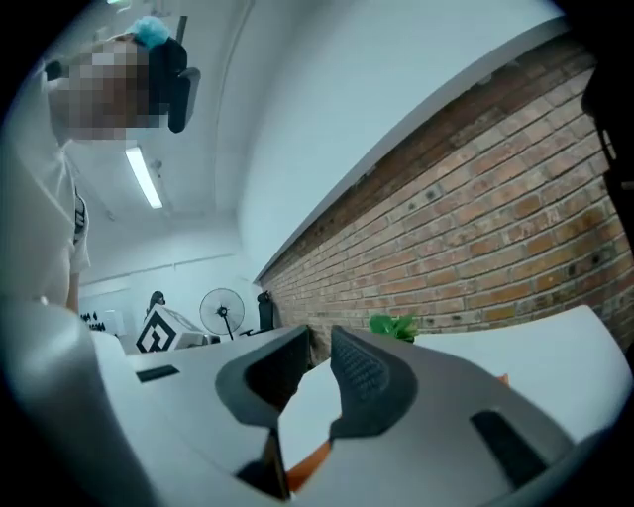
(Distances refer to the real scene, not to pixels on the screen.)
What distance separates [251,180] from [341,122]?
1709 mm

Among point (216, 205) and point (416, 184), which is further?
point (216, 205)

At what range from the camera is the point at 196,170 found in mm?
1918

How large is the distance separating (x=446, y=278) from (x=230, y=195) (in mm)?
3540

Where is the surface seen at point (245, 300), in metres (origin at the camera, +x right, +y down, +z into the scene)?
(-1.472, 0.968, 2.794)

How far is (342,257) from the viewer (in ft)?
3.015

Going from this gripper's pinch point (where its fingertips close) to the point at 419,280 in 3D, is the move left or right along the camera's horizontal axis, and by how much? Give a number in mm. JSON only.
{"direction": "right", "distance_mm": 432}

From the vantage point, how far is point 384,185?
60.8 cm

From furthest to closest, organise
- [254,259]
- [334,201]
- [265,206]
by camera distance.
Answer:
[254,259], [265,206], [334,201]

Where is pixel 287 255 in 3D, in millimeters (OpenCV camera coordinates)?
(-321, 33, 1582)

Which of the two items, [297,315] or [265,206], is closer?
[265,206]

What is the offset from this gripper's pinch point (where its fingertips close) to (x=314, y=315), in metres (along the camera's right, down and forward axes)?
(-0.023, 0.523, 1.213)

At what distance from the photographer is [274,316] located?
97.14 inches

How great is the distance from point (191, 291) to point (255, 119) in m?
3.096

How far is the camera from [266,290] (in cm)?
241.6

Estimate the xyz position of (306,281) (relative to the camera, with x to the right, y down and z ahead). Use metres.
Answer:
(-0.101, 0.261, 1.334)

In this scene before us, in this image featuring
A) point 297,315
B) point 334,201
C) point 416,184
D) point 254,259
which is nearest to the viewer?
point 416,184

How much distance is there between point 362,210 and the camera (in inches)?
29.06

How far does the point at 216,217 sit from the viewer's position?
10.211 ft

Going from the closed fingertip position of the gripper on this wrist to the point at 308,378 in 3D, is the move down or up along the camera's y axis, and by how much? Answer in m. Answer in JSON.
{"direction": "down", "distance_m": 0.381}

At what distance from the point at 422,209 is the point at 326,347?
51.96 inches

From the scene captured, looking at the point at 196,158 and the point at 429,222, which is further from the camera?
the point at 196,158

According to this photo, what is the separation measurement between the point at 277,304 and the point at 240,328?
3.727 feet

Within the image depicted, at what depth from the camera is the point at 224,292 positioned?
8.093 ft

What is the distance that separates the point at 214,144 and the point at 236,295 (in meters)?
2.576

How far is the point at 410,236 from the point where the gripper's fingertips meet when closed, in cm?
61.1

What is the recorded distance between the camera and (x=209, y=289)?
8.293 feet
